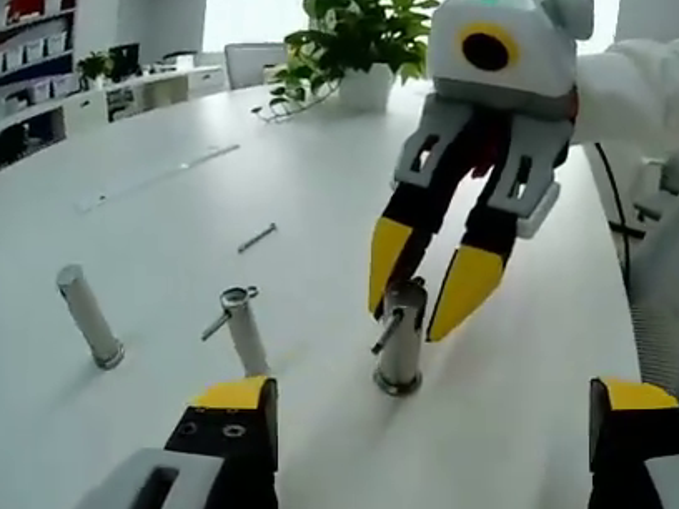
The real-world distance between the point at <633, 300> and the point at <546, 142> is approximately 212 mm.
The point at <361, 501> appears at a camera distance of 131 mm.
Of the point at <633, 300> and the point at <546, 142>, the shallower in depth is the point at <546, 142>.
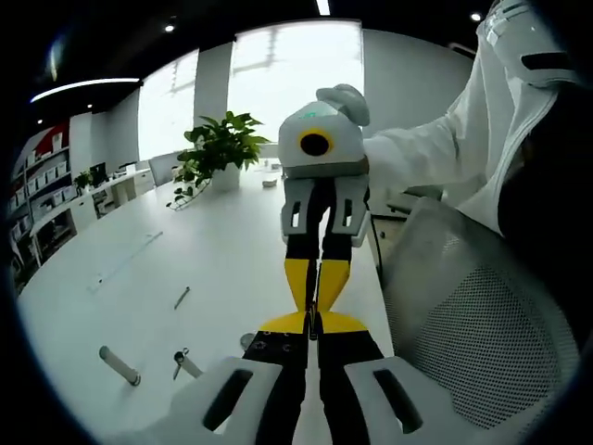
The real-world distance between the point at <232, 330> and the point at <296, 88> is approximately 2543 mm.
The point at <296, 88> appears at a camera distance of 1981 mm.
Of the point at <232, 330> and the point at <231, 370>, the shallower in depth is the point at <231, 370>.
